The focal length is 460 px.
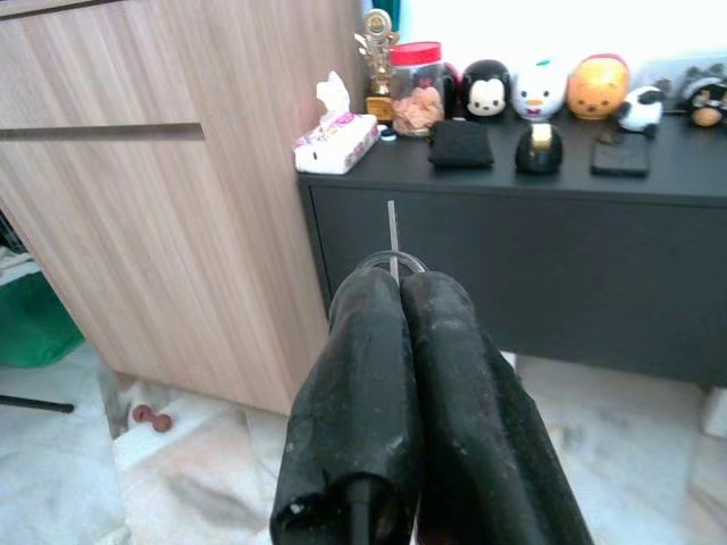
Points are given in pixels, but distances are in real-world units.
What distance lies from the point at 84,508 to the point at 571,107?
1.261 m

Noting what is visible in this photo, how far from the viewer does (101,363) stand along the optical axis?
128.1cm

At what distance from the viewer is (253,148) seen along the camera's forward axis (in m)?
0.688

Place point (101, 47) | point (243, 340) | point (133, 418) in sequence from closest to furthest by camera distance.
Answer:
point (101, 47) → point (243, 340) → point (133, 418)

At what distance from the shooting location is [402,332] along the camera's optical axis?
0.219 feet

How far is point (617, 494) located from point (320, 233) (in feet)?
2.379

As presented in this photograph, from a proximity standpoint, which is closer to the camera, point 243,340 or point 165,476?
point 243,340

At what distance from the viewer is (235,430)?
103.9 centimetres

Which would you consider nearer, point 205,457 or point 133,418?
point 205,457

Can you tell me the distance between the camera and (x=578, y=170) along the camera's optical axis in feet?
2.251

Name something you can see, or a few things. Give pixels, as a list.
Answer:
- key ring (392, 265)

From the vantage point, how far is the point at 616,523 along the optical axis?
0.788 meters

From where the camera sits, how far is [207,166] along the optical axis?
623 mm

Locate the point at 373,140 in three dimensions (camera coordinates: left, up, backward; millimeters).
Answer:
(-22, 237, -866)

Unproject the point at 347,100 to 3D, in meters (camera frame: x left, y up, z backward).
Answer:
(0.026, 0.296, -0.820)

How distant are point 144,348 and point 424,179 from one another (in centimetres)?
71.6

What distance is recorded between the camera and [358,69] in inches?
38.37
